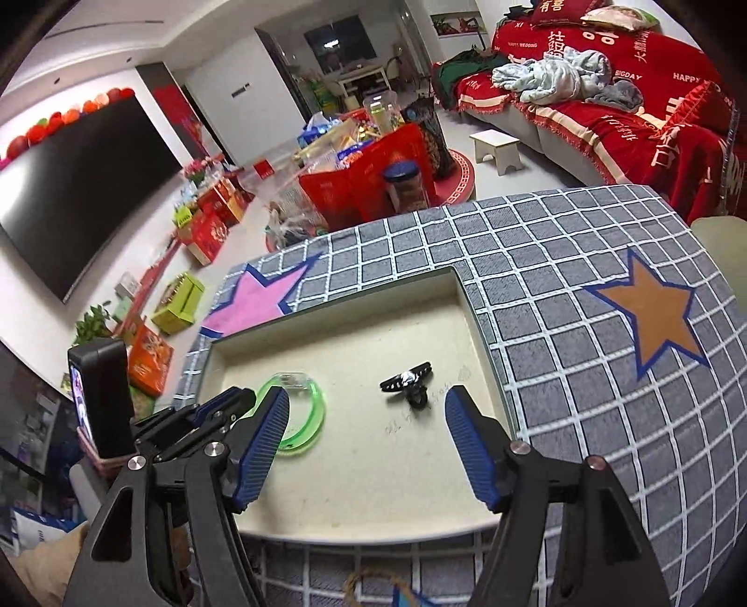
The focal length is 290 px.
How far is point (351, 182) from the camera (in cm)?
61.0
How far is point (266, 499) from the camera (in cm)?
20.3
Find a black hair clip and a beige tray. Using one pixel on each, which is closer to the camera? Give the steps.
Black hair clip: pixel (408, 382), depth: about 21.4 cm
Beige tray: pixel (382, 475), depth: about 18.9 cm
Depths: 18.9 < 21.4
Closer to the camera: beige tray
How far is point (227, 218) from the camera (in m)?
2.222
